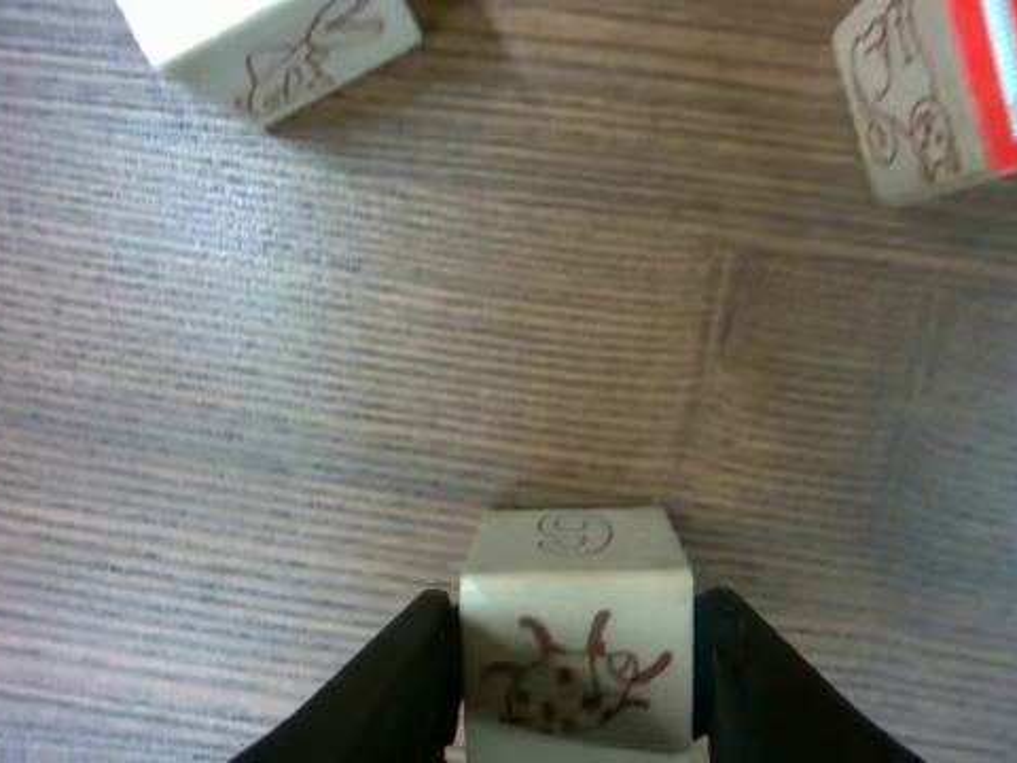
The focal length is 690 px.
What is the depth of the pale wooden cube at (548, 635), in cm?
8.7
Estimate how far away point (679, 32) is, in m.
0.112
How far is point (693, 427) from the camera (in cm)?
11.8
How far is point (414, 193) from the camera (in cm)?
11.4
